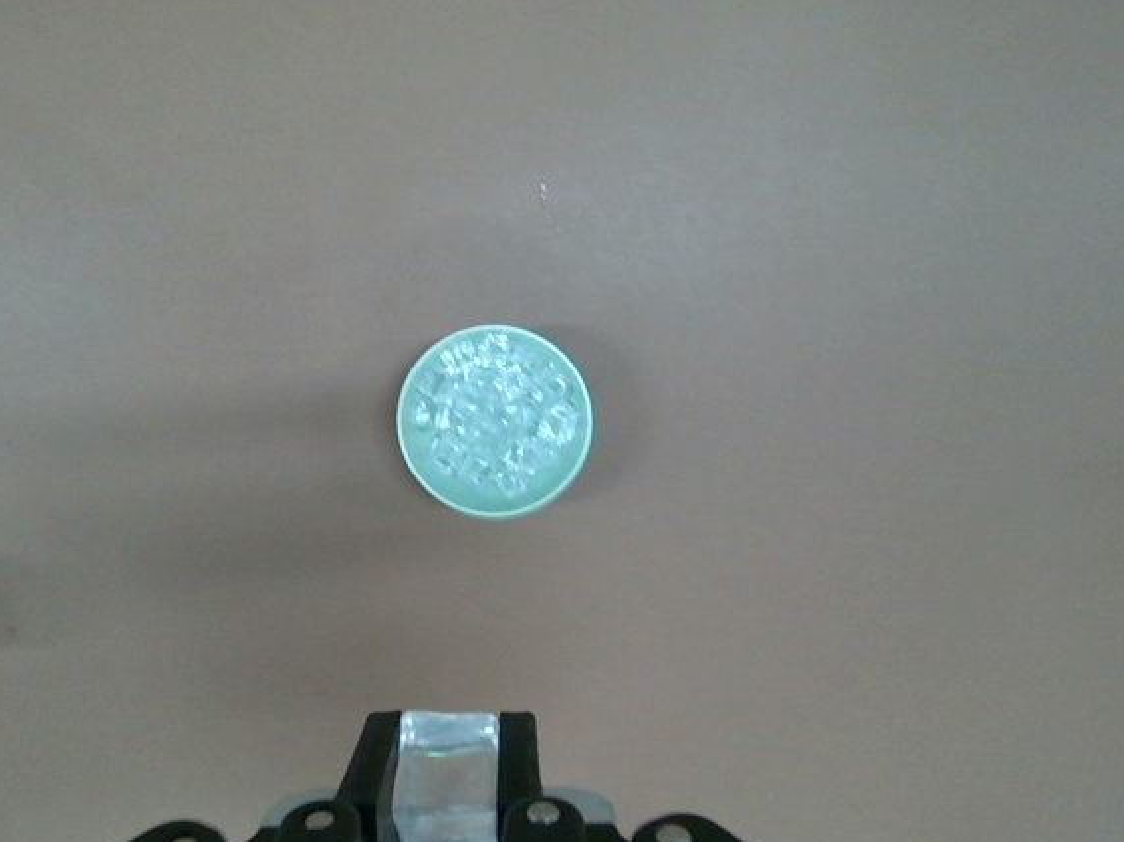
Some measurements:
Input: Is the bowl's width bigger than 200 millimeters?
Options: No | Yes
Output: No
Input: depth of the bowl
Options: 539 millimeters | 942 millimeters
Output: 539 millimeters
